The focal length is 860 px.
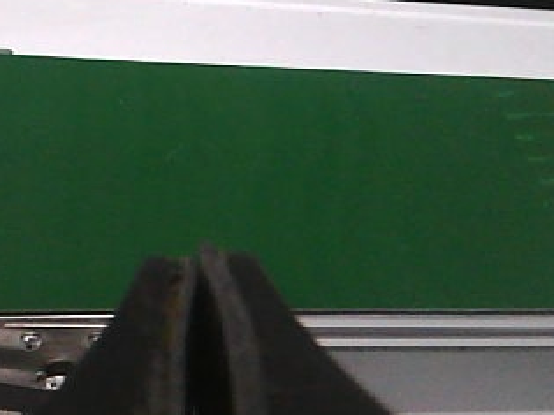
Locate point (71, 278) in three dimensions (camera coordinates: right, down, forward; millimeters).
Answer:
(-77, 27, 323)

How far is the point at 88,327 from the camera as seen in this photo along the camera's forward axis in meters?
0.315

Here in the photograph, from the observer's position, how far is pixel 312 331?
341 millimetres

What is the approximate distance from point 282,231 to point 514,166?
0.125m

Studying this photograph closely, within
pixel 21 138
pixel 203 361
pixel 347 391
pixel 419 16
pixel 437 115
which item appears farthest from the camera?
pixel 419 16

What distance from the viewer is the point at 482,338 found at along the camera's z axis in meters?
0.360

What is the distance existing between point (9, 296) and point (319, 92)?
0.622 ft

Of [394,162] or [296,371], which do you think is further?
[394,162]

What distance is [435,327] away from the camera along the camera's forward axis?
1.151 ft

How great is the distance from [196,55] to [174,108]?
155 mm

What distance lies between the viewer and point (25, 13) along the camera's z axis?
0.543 meters

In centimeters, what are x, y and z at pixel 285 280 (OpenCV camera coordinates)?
(0.3, 2.8, 34.3)

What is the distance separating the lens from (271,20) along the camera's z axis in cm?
59.2

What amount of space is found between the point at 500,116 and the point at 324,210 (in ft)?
0.405

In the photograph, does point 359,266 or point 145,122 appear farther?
point 145,122

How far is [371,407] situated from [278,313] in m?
0.024

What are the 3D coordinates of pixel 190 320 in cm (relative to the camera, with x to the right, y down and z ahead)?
(-1.0, 1.4, 10.6)

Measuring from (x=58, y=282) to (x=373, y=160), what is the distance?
0.517 ft

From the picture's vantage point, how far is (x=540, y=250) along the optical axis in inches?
15.04

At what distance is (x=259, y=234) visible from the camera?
35.7 centimetres

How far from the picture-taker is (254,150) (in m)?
0.391

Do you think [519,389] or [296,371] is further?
[519,389]

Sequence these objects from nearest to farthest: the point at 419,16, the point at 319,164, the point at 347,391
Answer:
the point at 347,391
the point at 319,164
the point at 419,16
